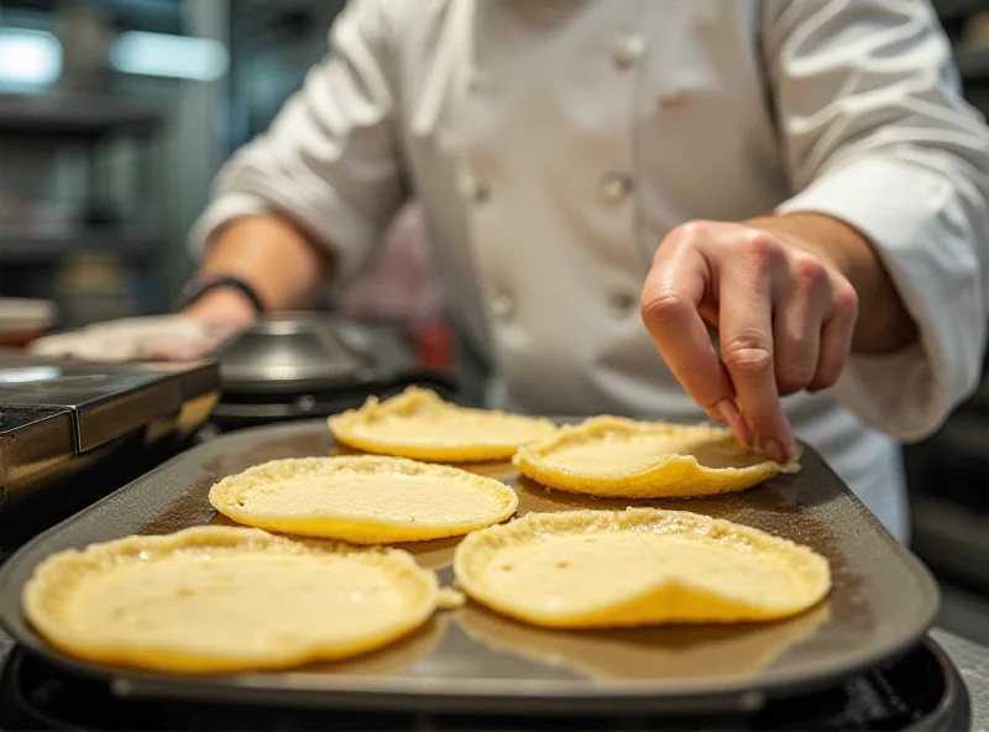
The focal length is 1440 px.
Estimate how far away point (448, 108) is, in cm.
113.0
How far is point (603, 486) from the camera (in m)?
0.783
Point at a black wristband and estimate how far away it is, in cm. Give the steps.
Position in the image: (213, 285)
Edge pixels: (179, 292), (256, 291)
Size in pixels = sqrt((256 - 179)^2 + (292 - 291)^2) = 77 px
Physical size ≈ 6.4 cm
Distance = focal length * physical size / size in pixels = 1440 * 6.4 / 77 = 119.7 cm
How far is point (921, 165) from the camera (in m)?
0.932
